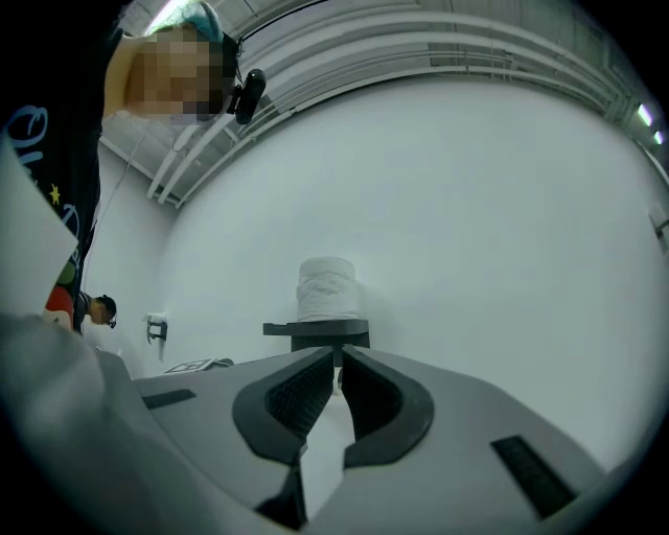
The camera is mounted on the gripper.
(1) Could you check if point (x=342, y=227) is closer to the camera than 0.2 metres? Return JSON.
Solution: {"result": false}
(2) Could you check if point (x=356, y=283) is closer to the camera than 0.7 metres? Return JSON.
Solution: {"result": true}
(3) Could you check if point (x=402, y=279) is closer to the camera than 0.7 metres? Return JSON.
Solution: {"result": true}
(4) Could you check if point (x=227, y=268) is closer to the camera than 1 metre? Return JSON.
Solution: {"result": true}
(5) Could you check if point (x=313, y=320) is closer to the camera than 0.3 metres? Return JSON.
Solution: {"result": true}
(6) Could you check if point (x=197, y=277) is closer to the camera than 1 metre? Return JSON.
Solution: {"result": true}
